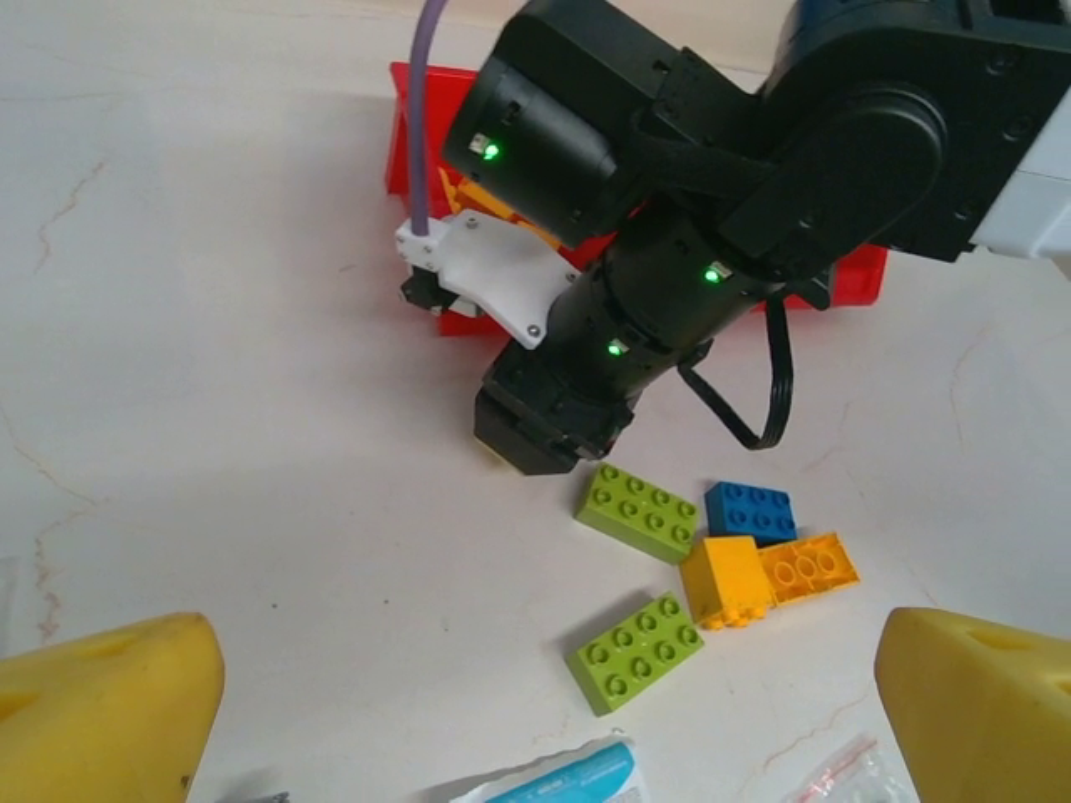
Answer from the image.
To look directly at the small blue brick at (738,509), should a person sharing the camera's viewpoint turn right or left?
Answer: right
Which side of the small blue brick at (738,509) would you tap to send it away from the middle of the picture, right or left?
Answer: left
